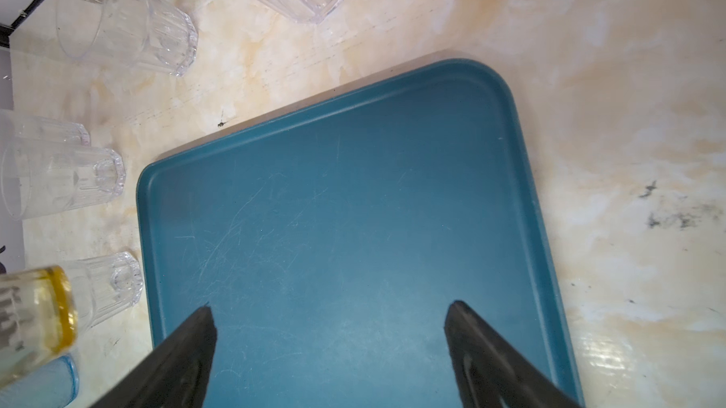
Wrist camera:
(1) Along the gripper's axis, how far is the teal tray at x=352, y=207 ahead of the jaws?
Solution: 11.6 centimeters
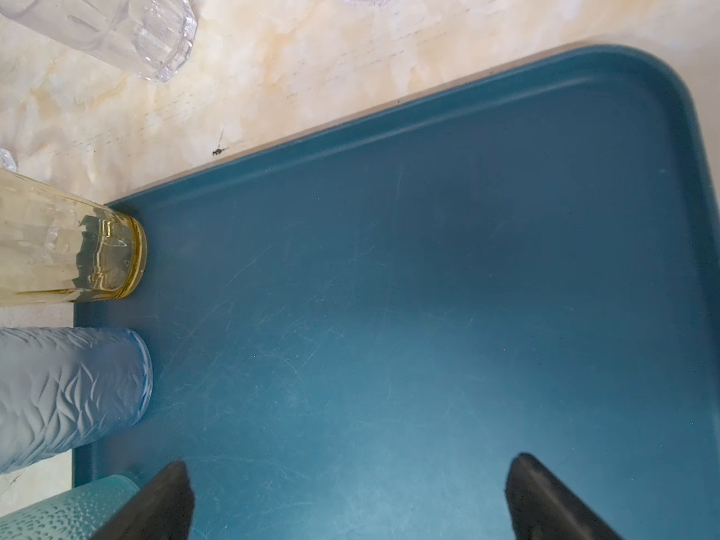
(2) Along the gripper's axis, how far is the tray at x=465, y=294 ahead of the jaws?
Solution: 9.4 centimeters
